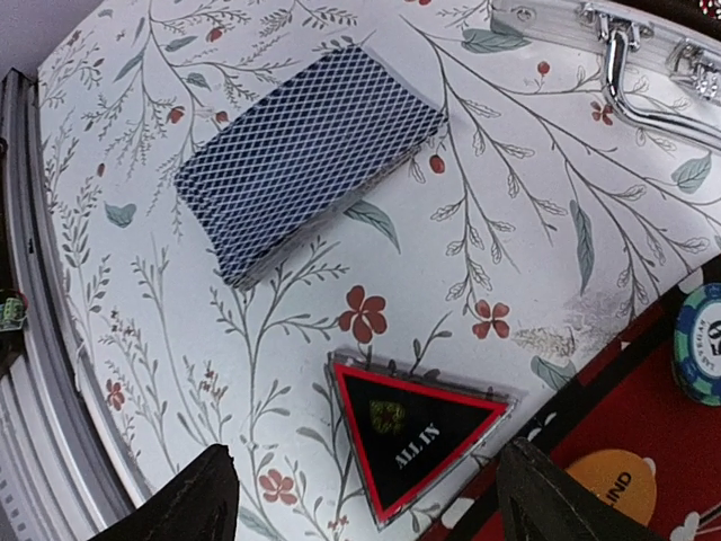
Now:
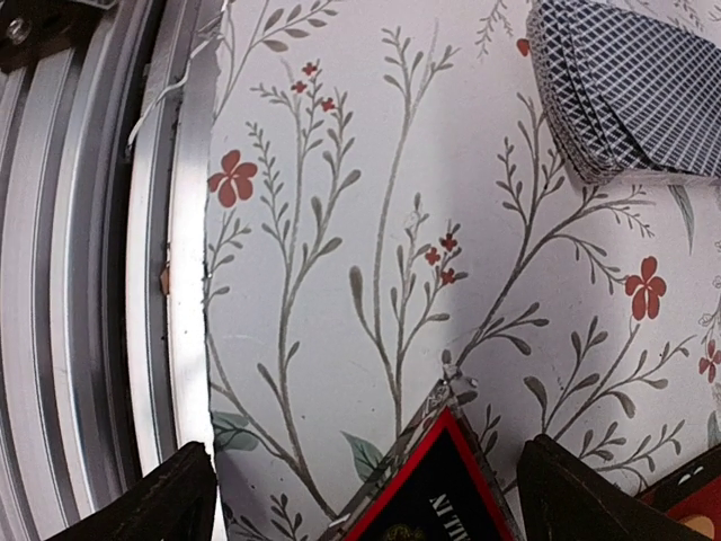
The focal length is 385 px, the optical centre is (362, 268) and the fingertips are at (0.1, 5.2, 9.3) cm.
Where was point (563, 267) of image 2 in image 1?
[281, 346]
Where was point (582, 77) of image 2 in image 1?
[215, 217]
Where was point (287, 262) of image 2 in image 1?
[153, 424]
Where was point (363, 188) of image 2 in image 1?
[161, 368]
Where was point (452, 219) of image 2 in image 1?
[205, 359]
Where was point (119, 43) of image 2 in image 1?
[41, 339]
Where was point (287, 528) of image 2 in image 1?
out of view
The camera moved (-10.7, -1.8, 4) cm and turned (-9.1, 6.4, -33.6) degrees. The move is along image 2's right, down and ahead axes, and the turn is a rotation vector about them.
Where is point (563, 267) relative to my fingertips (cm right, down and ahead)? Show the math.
Same point in image 1: (281, 346)
Lens distortion: significant, but it mostly cancels in the depth
With the camera's turn undone = (281, 346) rotated by (9.1, -6.4, 33.6) degrees = (225, 217)
Disparity in x = 225 - 563 = -338 px
Pixels from centre = 225 - 362 = -137 px
Depth = (focal length · move right - pixels from centre · move ahead) / disparity = (385 · (-10.7) - (-137) · 4) / (-338) = (-4119.5 - (-548)) / (-338) = -3571.5 / (-338) = 10.6 cm
Right of the camera ≈ 6.1 cm
Down from the camera ≈ 0.0 cm
From the fingertips = (right, down, depth) - fingertips = (6.1, 0.0, 10.6) - (0.1, 5.2, 9.3) = (6.0, -5.2, 1.3) cm
Would closing now pinch that exact spot? no
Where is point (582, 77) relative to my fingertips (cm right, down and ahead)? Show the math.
Same point in image 1: (215, 217)
Lens distortion: too large to triangulate
Estimated depth ≈ 8.7 cm
Right of the camera ≈ 6.2 cm
Down from the camera ≈ -5.4 cm
From the fingertips = (right, down, depth) - fingertips = (6.2, -5.4, 8.7) - (0.1, 5.2, 9.3) = (6.1, -10.6, -0.6) cm
Would closing now pinch that exact spot? no
